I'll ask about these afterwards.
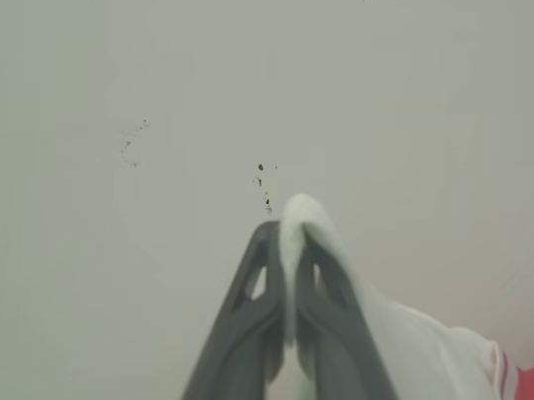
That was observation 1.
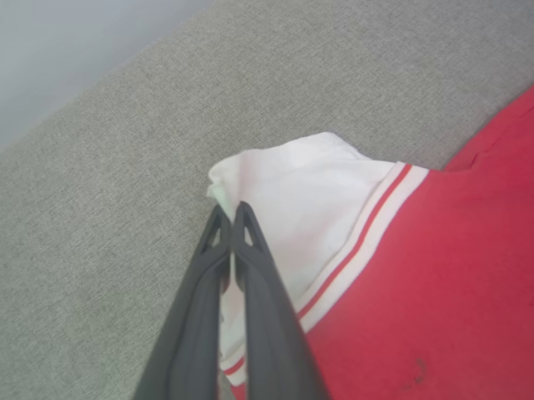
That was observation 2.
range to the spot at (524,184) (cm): 18.7
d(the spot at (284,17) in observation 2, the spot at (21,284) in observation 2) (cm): 28.4
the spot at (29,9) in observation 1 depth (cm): 34.8
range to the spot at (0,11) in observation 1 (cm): 34.6
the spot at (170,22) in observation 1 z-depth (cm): 35.4
